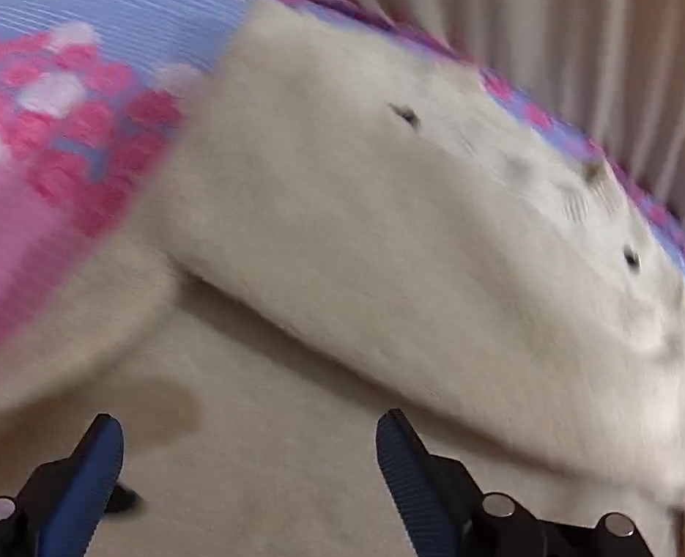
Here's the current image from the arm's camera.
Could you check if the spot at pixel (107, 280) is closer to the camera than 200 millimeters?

yes

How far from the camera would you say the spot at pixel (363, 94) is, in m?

Roughly 0.260 meters from the viewpoint.

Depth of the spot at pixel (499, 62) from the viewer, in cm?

That's 38.1 centimeters.

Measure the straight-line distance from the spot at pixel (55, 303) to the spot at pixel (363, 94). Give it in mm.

Somewhere around 208 millimeters.

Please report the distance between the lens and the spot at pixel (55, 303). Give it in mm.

Depth: 137 millimeters.

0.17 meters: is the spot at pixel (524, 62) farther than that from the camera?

yes

